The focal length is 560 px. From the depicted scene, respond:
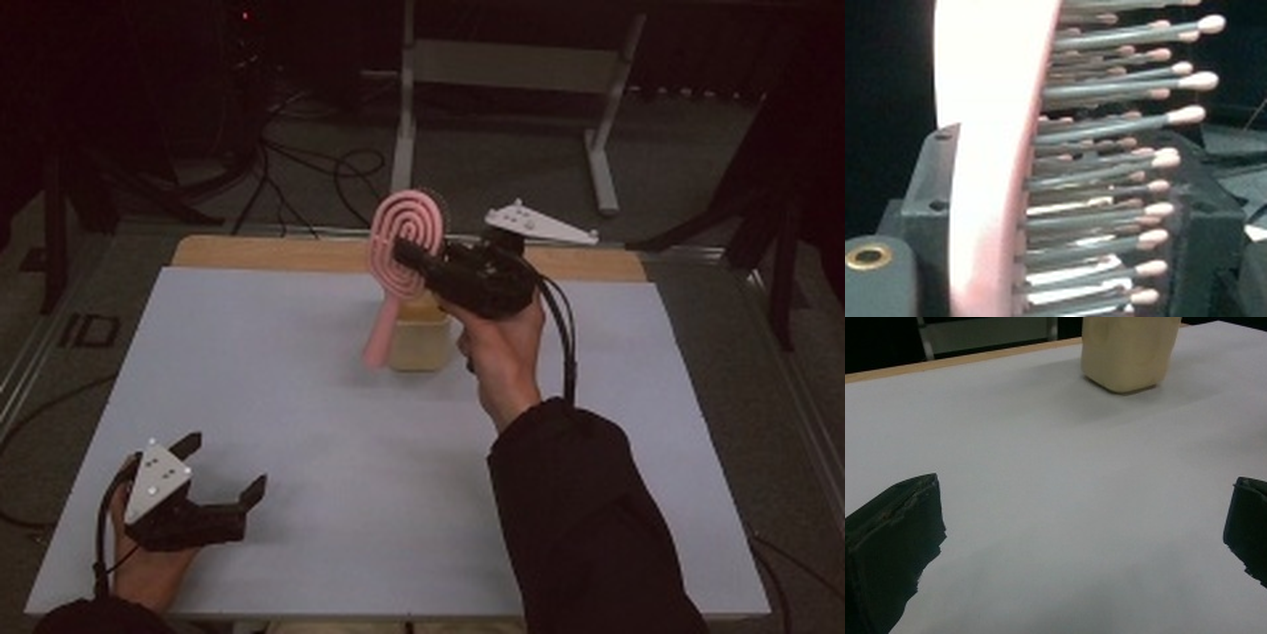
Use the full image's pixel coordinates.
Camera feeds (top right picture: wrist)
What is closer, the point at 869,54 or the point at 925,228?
the point at 925,228

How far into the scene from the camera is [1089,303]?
0.266 feet

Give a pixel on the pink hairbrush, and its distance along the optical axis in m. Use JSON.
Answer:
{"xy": [1014, 152], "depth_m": 0.066}

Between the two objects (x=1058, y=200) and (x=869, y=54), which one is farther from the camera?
(x=869, y=54)

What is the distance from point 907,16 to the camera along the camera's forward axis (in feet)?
3.940

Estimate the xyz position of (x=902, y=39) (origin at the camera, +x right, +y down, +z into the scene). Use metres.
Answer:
(-0.344, -0.266, 1.205)

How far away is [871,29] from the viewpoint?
114.7 cm

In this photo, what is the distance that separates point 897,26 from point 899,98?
16.1 centimetres

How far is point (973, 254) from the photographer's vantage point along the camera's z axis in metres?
0.068

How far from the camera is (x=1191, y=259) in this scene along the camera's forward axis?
7.8 centimetres

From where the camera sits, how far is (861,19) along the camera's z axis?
1.122m

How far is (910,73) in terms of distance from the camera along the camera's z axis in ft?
4.071

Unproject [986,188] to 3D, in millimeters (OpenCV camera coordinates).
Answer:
(-8, 4, 67)

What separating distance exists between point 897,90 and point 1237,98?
0.993 metres

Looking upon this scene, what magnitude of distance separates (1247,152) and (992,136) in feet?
5.592

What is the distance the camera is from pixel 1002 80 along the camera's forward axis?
0.066 metres

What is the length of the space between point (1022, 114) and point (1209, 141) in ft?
5.727
